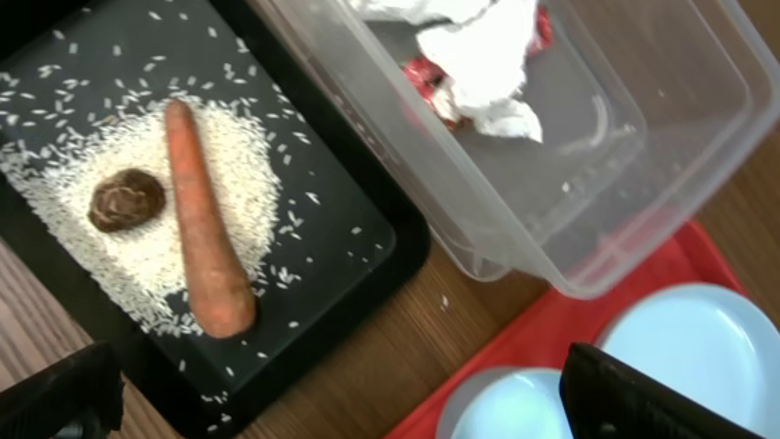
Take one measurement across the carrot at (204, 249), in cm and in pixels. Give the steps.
Real size ~ 12.2 cm
Edge pixels: (166, 138), (233, 334)
Size in the image = sqrt((233 - 166)**2 + (334 - 138)**2) = 207 px
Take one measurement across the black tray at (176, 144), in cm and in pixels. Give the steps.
Real size ~ 19.2 cm
Edge pixels: (34, 273), (283, 48)
Size in the image = sqrt((283 - 34)**2 + (273 - 48)**2) = 336 px
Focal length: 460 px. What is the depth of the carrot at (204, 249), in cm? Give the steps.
Distance from the camera = focal length * real size / size in the image = 460 * 12.2 / 207 = 27.1 cm
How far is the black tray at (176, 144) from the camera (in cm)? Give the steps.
Distance from the camera = focal length * real size / size in the image = 460 * 19.2 / 336 = 26.3 cm
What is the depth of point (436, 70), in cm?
30.2
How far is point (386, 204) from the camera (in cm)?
29.8
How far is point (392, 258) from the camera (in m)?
0.31
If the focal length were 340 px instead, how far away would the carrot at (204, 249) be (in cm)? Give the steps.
Distance from the camera = focal length * real size / size in the image = 340 * 12.2 / 207 = 20.0 cm
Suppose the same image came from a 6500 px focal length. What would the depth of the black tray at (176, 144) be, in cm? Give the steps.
Distance from the camera = focal length * real size / size in the image = 6500 * 19.2 / 336 = 371.4 cm
